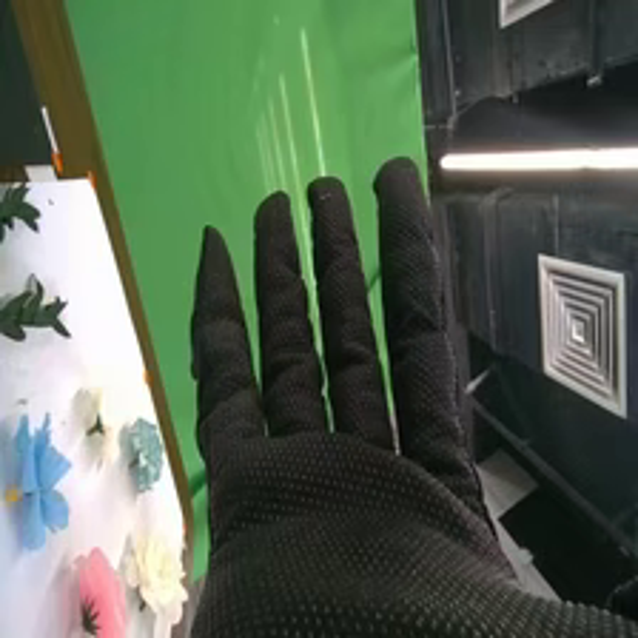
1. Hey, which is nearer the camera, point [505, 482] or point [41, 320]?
point [41, 320]
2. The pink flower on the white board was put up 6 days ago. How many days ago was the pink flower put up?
The pink flower was put up 6 days ago.
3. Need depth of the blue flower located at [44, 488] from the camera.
23.1 cm
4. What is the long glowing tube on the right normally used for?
Lighting a room
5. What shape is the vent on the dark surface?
Square
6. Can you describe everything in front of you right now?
A hand in a black dotted glove is held up in front of a bright green backdrop. To the left is a white surface decorated with colourful artificial-looking flowers and green leaves. To the right is a dark ceiling area with a lit tube light and a square vent.
